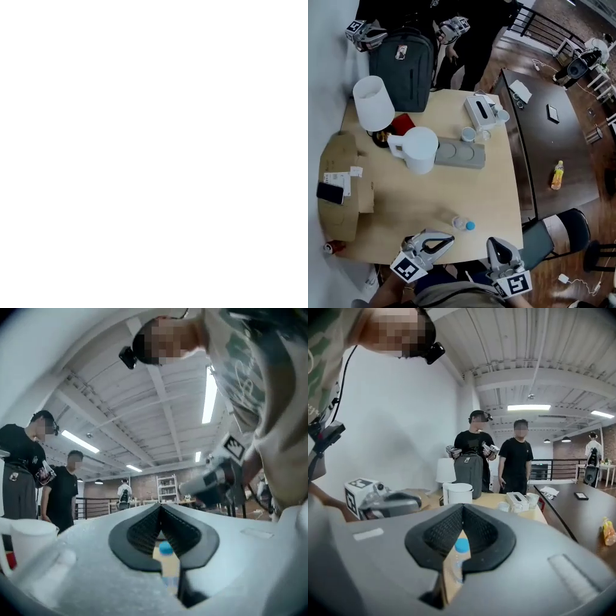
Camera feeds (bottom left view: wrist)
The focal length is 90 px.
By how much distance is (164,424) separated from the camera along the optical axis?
8.776 feet

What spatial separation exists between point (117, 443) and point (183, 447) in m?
2.879

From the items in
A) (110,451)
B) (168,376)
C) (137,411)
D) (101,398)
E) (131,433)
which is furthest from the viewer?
(110,451)

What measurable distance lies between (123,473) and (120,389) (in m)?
4.688

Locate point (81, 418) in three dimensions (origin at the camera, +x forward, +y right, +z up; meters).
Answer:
(2.065, -2.047, 1.205)

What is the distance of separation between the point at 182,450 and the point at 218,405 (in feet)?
8.853

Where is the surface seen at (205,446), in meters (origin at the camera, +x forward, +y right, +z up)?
(3.948, 2.464, 0.767)

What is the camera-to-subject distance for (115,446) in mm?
3658

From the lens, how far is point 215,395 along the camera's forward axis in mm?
1109

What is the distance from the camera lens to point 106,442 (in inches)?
131.44

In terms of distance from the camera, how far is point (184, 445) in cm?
390.5

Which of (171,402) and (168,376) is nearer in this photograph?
(168,376)

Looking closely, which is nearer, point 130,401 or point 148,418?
point 130,401

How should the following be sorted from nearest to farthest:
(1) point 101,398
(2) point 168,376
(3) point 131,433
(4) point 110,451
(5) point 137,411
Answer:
(2) point 168,376, (1) point 101,398, (5) point 137,411, (3) point 131,433, (4) point 110,451

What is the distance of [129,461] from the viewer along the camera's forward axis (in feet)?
17.334

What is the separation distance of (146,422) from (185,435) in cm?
152.3

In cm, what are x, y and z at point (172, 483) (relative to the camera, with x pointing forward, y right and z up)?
(490.4, 101.3, -119.3)

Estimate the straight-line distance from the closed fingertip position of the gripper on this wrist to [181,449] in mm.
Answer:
4334

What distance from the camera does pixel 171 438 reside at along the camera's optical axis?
3363mm

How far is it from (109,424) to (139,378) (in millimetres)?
1394

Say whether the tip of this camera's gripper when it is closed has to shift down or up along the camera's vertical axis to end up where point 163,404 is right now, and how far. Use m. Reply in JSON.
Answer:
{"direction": "up", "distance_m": 1.255}

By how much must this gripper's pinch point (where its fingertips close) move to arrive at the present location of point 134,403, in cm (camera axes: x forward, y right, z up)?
(180.7, -47.4, 144.3)

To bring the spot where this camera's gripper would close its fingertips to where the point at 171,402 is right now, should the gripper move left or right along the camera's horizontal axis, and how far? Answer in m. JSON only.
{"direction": "right", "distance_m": 0.391}

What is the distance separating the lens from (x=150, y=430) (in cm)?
289.2

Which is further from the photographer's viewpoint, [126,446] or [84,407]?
[126,446]

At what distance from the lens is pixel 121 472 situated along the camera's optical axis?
5485 mm

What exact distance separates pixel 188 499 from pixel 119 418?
3.406 meters
